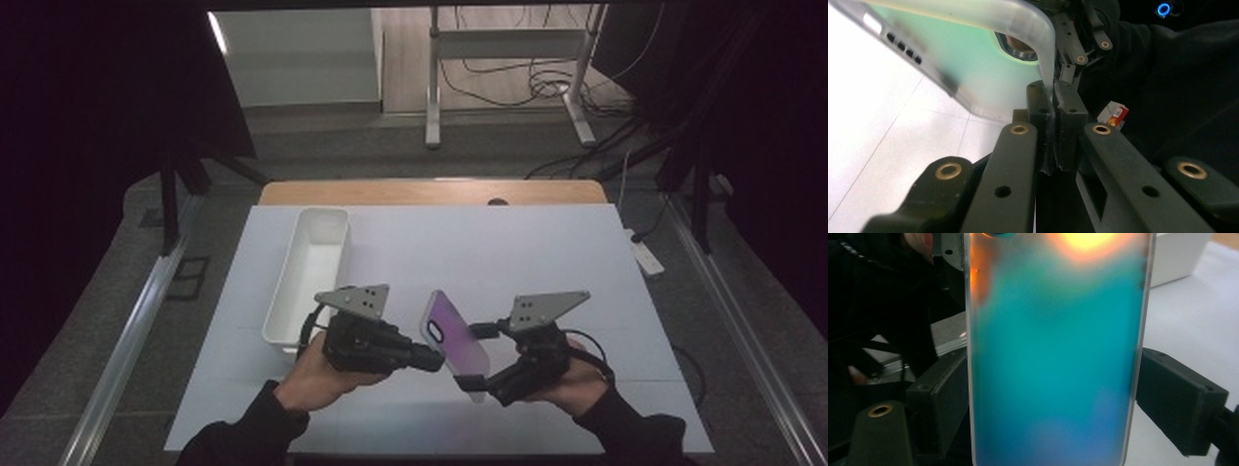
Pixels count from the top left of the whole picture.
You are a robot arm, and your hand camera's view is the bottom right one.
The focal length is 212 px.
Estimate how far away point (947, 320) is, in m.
1.774
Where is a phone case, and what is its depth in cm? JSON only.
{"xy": [1056, 355], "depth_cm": 7.9}
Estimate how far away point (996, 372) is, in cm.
7.8
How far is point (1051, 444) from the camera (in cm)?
8.1
